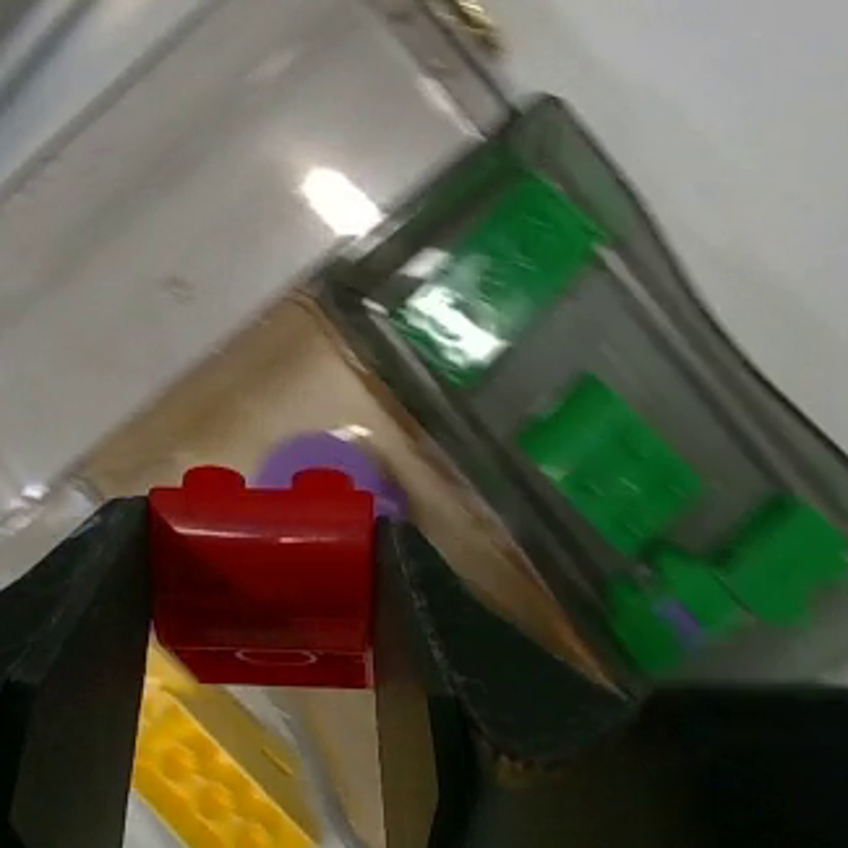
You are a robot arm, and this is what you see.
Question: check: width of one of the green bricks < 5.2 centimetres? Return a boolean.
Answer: True

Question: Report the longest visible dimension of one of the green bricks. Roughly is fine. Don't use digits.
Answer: Five centimetres.

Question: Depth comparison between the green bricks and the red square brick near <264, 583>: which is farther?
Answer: The green bricks.

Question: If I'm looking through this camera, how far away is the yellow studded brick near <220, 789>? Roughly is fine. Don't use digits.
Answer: Thirty-one centimetres.

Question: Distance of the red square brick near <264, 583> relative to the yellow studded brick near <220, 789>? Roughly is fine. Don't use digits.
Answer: Twenty centimetres.

